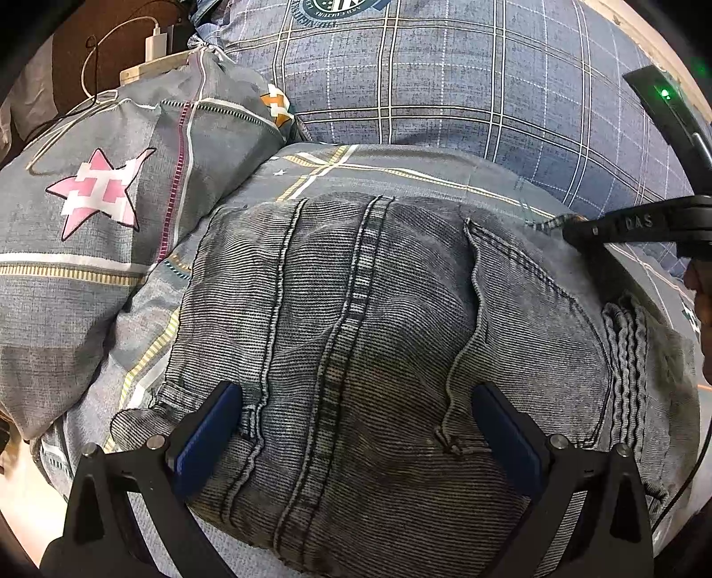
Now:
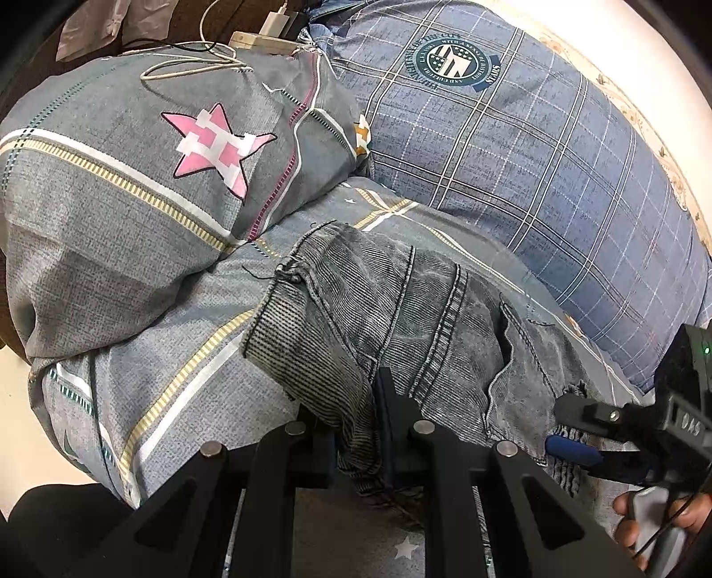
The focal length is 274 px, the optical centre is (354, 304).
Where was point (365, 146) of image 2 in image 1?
[286, 112]
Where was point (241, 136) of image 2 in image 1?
[123, 166]
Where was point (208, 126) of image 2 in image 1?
[88, 175]
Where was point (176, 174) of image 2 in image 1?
[64, 237]
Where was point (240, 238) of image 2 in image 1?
[150, 263]
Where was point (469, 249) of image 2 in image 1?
[434, 172]
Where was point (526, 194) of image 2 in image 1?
[481, 92]
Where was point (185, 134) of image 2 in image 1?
[66, 196]
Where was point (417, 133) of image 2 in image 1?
[334, 76]
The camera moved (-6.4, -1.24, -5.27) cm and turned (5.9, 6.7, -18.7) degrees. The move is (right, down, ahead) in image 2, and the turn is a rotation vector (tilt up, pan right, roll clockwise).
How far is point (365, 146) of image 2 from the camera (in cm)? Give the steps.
In image 1: (286, 112)
Lens distortion: too large to triangulate
Depth ≈ 37.7 cm
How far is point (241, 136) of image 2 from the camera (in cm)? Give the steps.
In image 1: (123, 166)
Lens distortion: too large to triangulate
Depth ≈ 18.3 cm
